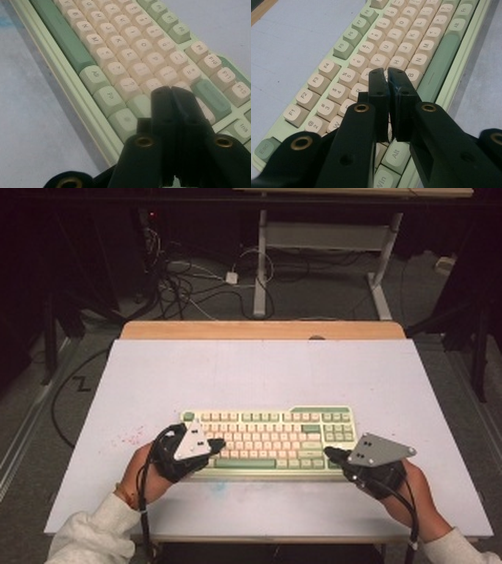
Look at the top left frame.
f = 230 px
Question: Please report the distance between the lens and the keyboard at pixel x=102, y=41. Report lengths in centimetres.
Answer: Roughly 20.9 cm.

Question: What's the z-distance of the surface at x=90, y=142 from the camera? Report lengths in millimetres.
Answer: I'd estimate 182 mm.

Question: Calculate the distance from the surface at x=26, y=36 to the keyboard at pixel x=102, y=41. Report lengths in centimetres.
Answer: I get 8.2 cm.

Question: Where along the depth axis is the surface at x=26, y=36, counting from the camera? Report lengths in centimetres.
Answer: 23.8 cm.

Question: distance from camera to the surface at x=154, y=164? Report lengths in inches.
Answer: 2.5 in.

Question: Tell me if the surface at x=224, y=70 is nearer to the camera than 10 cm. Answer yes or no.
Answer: No

